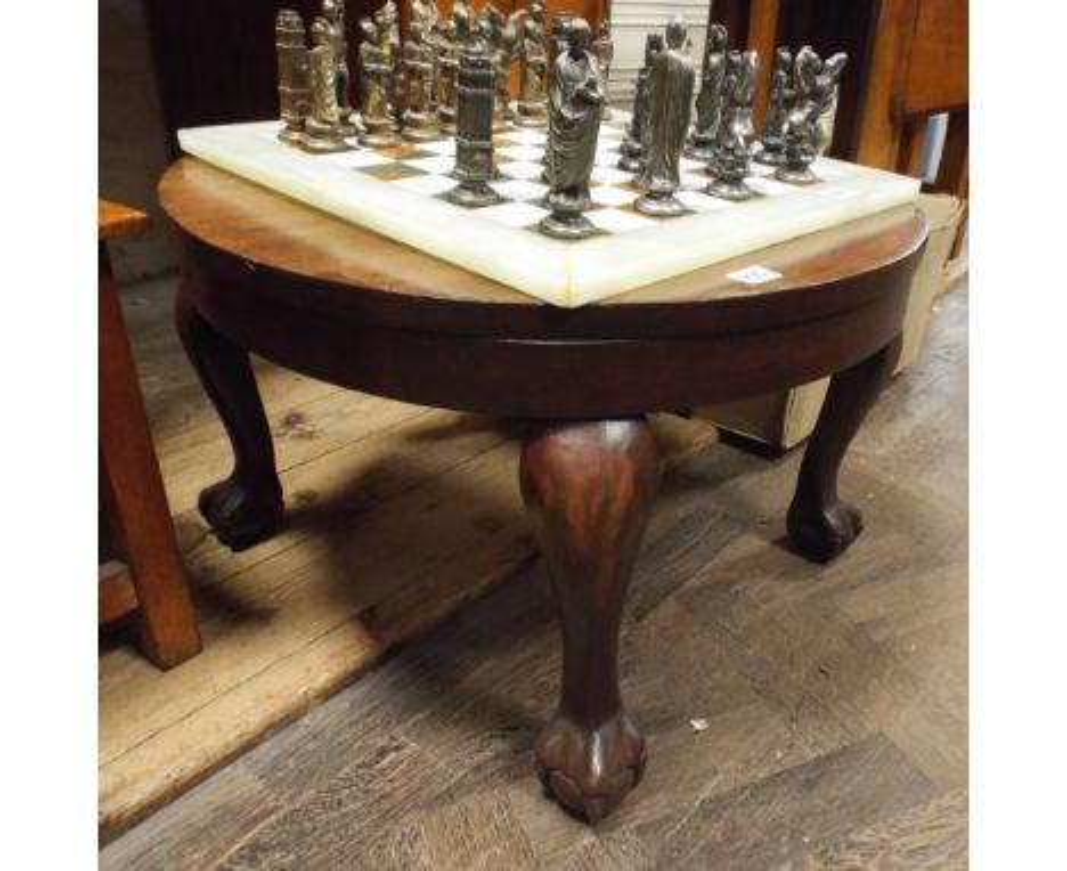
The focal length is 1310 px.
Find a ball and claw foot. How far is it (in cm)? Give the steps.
Pixel: (591, 764)
Opposite edges: (539, 769), (644, 758)
Apparent size = √((644 − 539)² + (769 − 758)²) = 106 px
True size ≈ 7.9 cm
Distance = focal length × true size ÷ apparent size = 1310 × 7.9 ÷ 106 = 97.6 cm
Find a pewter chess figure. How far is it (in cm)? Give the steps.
Pixel: (573, 135)
Opposite edges: (566, 238), (580, 19)
Apparent size = √((580 − 566)² + (238 − 19)²) = 219 px
True size ≈ 14.5 cm
Distance = focal length × true size ÷ apparent size = 1310 × 14.5 ÷ 219 = 86.7 cm
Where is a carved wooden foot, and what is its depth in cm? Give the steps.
Pixel: (589, 596)
Opposite edges: (589, 422), (589, 819)
Apparent size = 819 − 422 = 397 px
True size ≈ 27.0 cm
Distance = focal length × true size ÷ apparent size = 1310 × 27.0 ÷ 397 = 89.1 cm
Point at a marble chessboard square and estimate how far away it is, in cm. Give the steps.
Pixel: (520, 208)
Opposite edges: (178, 140), (917, 194)
Apparent size = √((917 − 178)² + (194 − 140)²) = 741 px
True size ≈ 53.4 cm
Distance = focal length × true size ÷ apparent size = 1310 × 53.4 ÷ 741 = 94.4 cm
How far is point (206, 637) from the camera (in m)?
1.150
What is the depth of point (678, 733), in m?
1.093
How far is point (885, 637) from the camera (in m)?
1.219
